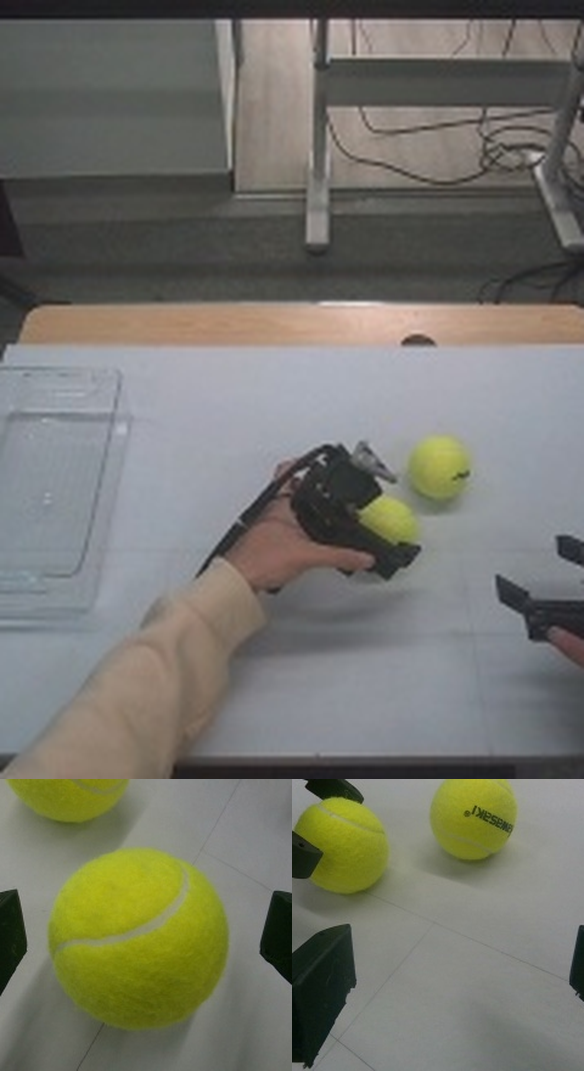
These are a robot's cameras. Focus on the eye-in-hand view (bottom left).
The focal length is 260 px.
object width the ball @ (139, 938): 5.9 cm
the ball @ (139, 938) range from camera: 7.2 cm
